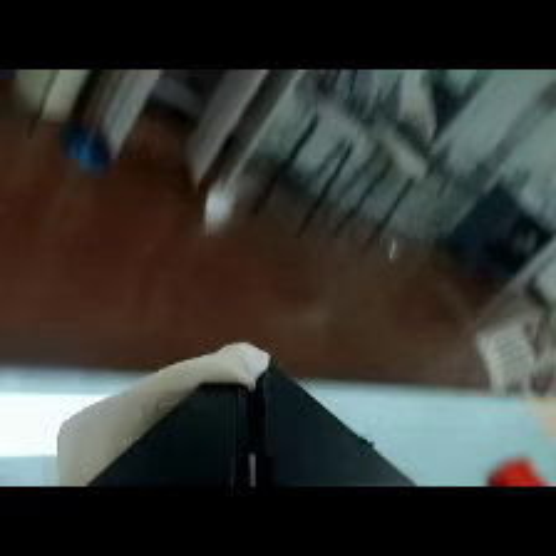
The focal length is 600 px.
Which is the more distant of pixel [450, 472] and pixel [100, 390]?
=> Pixel [450, 472].
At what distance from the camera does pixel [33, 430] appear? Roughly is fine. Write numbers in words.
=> Twenty-six inches.
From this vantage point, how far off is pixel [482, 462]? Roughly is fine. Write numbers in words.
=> Fifty-two inches.
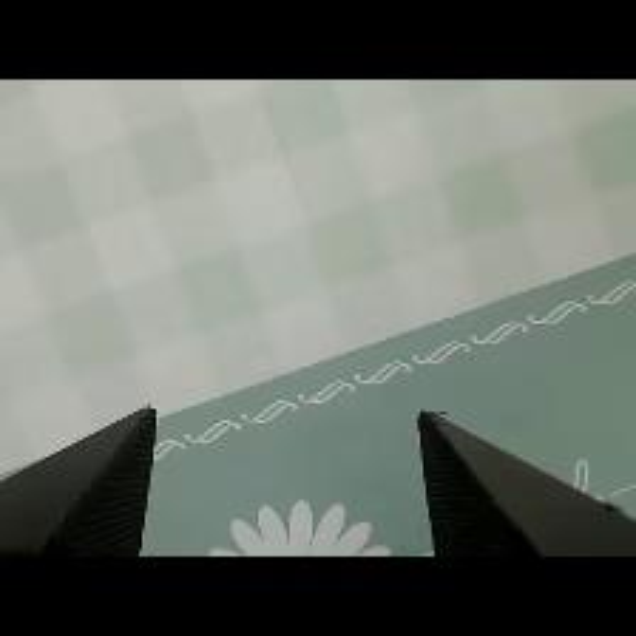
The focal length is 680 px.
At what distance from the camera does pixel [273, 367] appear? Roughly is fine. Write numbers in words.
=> Fifteen inches.
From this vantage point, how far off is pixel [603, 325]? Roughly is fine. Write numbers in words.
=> Fifteen inches.
